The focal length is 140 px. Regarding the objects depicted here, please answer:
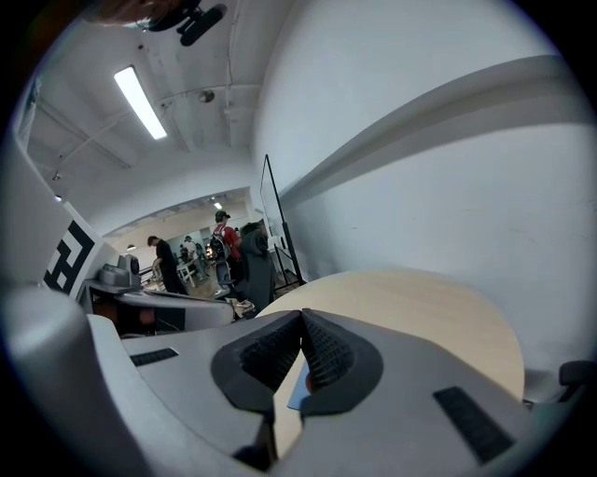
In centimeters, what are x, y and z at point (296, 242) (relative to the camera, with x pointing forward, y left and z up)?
(238.8, 7.3, -4.2)

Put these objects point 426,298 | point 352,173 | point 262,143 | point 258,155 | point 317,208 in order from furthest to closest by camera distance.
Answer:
point 258,155 → point 262,143 → point 317,208 → point 352,173 → point 426,298

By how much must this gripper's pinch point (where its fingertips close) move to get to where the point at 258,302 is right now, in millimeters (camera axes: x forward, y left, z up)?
(901, 312, -424)

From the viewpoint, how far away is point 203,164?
2627 millimetres

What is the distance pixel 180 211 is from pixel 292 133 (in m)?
4.623

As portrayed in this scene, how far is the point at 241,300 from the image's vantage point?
1505mm

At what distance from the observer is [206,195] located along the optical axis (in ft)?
8.811

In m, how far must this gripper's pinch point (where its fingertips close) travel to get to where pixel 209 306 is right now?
0.077

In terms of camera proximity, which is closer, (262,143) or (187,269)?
(262,143)

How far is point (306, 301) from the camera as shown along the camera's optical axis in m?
0.714

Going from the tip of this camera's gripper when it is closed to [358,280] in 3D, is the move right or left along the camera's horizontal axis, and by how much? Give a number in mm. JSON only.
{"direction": "right", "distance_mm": 346}

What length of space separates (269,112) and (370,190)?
1.754 metres

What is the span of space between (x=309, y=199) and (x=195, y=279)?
5.044 meters

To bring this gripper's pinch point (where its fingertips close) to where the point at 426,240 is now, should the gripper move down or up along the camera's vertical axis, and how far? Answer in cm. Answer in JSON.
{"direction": "up", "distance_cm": 5.0}

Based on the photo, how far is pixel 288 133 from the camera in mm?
1208

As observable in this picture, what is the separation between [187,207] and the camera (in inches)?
149.87

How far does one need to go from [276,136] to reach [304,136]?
722 millimetres

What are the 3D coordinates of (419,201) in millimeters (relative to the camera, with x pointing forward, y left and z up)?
(565, -589, 192)

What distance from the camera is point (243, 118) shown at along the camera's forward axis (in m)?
2.054

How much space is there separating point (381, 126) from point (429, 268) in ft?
2.516

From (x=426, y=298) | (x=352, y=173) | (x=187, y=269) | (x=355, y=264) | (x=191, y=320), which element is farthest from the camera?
(x=187, y=269)

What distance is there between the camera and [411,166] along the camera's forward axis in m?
0.537

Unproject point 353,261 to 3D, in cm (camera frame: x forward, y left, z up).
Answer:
(119.0, -46.3, -18.6)

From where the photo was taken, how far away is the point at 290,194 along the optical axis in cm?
187.5

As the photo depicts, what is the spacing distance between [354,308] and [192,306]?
0.607 meters

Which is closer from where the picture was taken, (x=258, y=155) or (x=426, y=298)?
(x=426, y=298)

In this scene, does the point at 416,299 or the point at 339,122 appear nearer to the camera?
the point at 416,299
